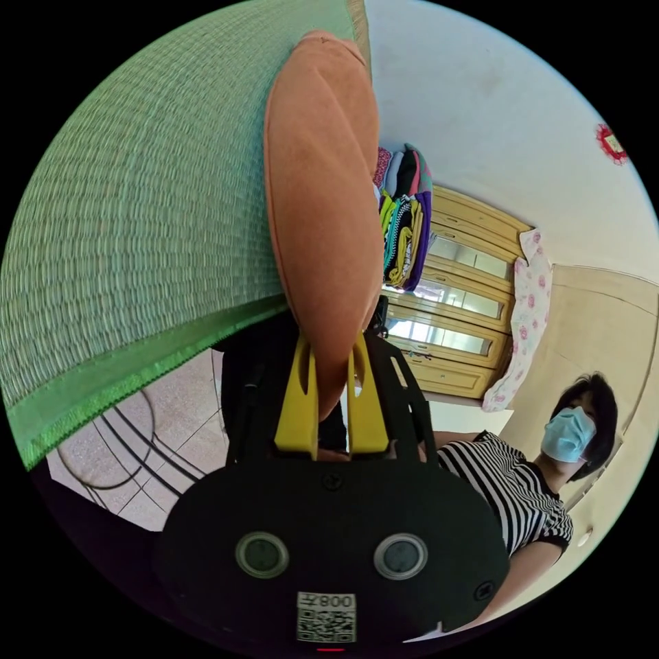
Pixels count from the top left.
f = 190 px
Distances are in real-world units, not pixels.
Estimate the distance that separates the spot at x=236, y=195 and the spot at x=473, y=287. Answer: About 2.2 m apart.
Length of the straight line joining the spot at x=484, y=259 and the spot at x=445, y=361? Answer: Straight line: 1.2 m.
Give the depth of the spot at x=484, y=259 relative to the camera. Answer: 1.5 m, roughly.
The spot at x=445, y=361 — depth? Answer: The spot at x=445, y=361 sits about 1.9 m away.
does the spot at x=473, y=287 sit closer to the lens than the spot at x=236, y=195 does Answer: No.
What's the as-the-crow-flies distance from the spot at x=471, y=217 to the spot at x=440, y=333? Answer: I'd say 1.3 m.
